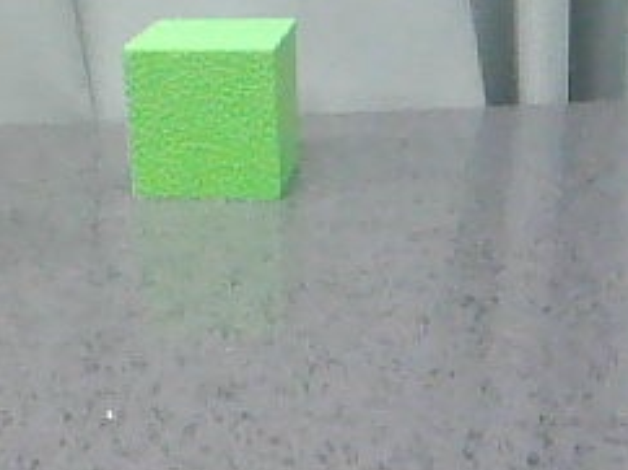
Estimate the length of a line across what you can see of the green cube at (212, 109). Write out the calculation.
Real span: about 6.6 cm
Edges: (128, 109), (294, 109)
Span in the image = 294 - 128 = 166 px
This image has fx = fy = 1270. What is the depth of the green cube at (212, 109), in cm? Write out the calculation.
Depth = focal length * real span / span in the image = 1270 * 6.6 / 166 = 50.5 cm
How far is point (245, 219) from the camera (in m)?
0.49
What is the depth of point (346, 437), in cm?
32.5
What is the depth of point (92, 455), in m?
0.32
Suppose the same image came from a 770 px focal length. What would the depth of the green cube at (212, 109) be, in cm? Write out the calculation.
Depth = focal length * real span / span in the image = 770 * 6.6 / 166 = 30.6 cm
